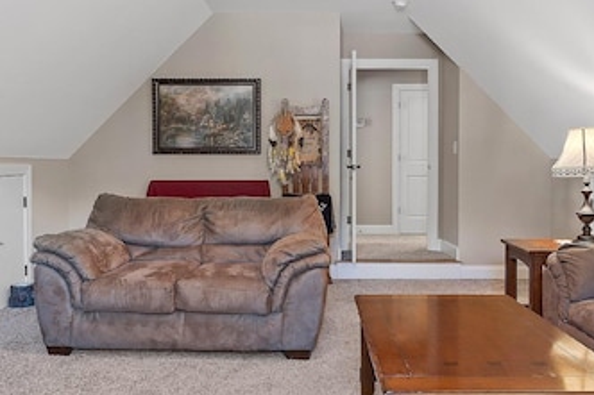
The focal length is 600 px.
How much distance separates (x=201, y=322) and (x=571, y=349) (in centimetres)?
195

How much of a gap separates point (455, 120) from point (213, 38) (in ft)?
7.97

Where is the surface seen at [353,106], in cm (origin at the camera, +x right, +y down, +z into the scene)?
(52, -85, 552)

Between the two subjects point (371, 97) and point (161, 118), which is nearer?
point (161, 118)

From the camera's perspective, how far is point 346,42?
6120 millimetres

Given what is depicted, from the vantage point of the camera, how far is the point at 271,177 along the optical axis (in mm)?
5629

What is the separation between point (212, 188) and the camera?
552 centimetres

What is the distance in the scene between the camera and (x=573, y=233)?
5239 mm

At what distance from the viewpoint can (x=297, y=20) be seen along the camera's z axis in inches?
219

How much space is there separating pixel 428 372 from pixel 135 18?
358cm

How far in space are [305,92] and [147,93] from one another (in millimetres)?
1475

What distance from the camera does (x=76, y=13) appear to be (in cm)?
373

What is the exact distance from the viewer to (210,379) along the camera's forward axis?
10.00 feet

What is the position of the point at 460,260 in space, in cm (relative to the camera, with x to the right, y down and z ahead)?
(154, 58, 569)

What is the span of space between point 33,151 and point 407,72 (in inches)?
190

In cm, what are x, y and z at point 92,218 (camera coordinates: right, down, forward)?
(-139, 14, 416)

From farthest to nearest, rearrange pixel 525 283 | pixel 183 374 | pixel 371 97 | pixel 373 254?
1. pixel 371 97
2. pixel 373 254
3. pixel 525 283
4. pixel 183 374

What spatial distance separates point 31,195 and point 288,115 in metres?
2.26

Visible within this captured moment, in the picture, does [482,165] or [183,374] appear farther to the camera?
[482,165]

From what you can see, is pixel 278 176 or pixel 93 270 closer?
pixel 93 270

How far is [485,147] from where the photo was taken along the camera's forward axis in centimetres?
563

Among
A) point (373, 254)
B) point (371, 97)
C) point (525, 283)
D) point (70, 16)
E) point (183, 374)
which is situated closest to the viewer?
point (183, 374)

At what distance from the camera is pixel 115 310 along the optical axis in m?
3.36
